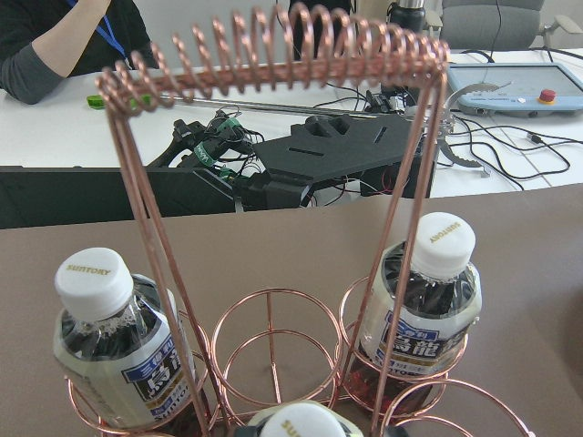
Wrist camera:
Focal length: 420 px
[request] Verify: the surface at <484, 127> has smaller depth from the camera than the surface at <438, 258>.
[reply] No
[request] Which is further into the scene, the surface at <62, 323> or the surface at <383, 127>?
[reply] surface at <383, 127>
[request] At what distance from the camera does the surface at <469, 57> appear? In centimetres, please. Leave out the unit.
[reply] 110.8
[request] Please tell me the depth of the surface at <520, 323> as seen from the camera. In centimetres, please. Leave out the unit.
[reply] 41.9
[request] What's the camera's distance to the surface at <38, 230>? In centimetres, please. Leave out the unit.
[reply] 51.0
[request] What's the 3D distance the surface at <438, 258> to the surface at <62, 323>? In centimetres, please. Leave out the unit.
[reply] 18.9
